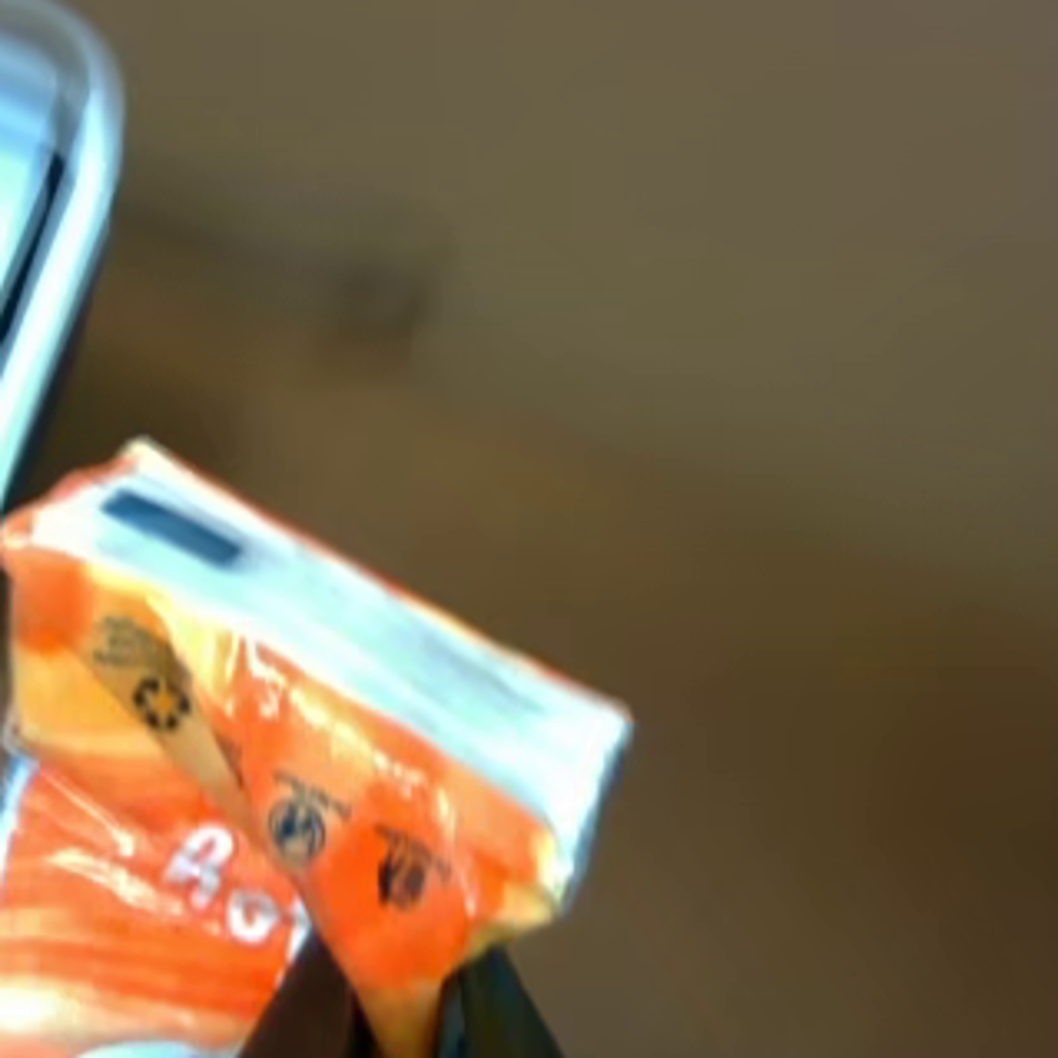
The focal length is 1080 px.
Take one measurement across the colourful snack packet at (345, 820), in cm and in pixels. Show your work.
True span: about 4.7 cm
Opposite edges: (10, 635), (535, 926)
Span in the image = sqrt((535 - 10)^2 + (926 - 635)^2) = 600 px
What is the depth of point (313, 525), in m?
0.29
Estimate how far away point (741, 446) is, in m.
0.37
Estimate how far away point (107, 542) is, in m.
0.08
